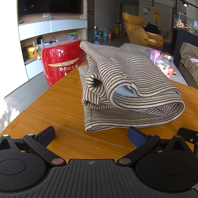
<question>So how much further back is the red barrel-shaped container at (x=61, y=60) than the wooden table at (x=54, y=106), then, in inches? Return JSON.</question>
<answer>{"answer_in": 12.3}</answer>
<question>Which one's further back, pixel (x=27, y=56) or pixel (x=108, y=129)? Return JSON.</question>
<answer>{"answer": "pixel (x=27, y=56)"}</answer>
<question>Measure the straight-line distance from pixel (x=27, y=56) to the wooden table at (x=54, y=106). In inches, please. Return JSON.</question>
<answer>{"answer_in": 60.4}</answer>
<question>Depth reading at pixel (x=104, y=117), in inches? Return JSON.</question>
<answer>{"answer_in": 6.3}</answer>
